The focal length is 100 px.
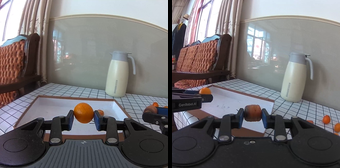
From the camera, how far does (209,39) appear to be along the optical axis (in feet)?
3.013

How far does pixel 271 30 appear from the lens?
2.166ft

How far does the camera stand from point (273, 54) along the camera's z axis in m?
0.687

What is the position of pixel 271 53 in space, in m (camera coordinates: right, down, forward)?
(0.115, -0.229, 0.697)

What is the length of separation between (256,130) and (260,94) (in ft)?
1.024

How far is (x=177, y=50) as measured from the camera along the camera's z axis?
164.7cm

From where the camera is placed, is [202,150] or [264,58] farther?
[264,58]

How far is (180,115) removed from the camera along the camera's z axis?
0.289 meters

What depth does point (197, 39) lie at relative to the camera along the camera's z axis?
1696 millimetres

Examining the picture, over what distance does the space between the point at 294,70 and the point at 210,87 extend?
45.8 centimetres

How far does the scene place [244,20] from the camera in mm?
772

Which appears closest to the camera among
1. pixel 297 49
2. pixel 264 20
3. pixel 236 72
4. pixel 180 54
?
pixel 297 49

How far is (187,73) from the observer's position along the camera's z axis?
515 mm

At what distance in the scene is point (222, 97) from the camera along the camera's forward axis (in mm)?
455

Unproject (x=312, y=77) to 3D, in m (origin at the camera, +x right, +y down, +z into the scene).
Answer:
(0.299, -0.036, 0.451)

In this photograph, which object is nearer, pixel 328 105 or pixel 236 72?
pixel 328 105

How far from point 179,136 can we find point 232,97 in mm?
422

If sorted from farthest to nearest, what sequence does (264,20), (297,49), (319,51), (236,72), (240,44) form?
(236,72)
(240,44)
(264,20)
(297,49)
(319,51)

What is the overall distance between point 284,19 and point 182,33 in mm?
2343

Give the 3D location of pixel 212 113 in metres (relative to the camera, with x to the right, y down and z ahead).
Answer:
(-0.162, 0.109, 0.326)

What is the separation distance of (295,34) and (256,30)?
1.082 ft

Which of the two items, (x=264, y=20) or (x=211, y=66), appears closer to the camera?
(x=264, y=20)

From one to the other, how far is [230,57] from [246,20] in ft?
1.305
